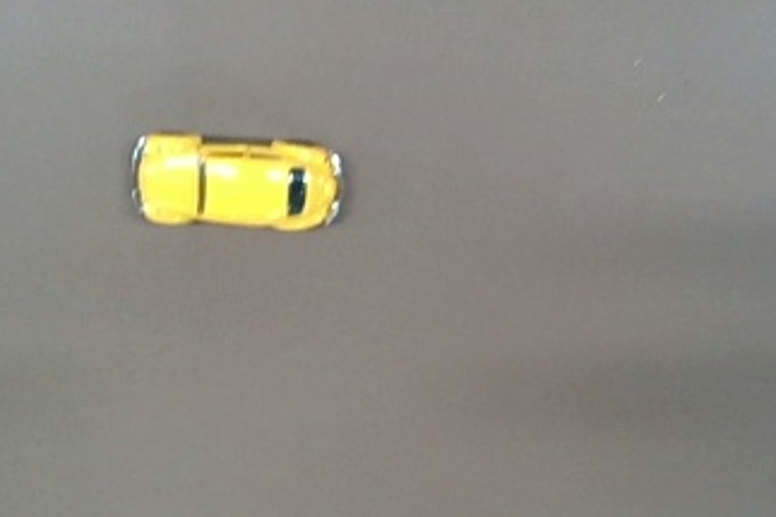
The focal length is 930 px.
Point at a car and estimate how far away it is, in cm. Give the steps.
Location: (231, 181)
Edge pixels: (134, 177), (343, 189)
Apparent span = √((343 - 134)² + (189 - 177)²) = 209 px
Actual span ≈ 10.9 cm
Depth = focal length × actual span / apparent span = 930 × 10.9 / 209 = 48.5 cm
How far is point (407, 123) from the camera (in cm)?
50.4
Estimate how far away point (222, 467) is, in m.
0.548
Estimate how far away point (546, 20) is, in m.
0.491
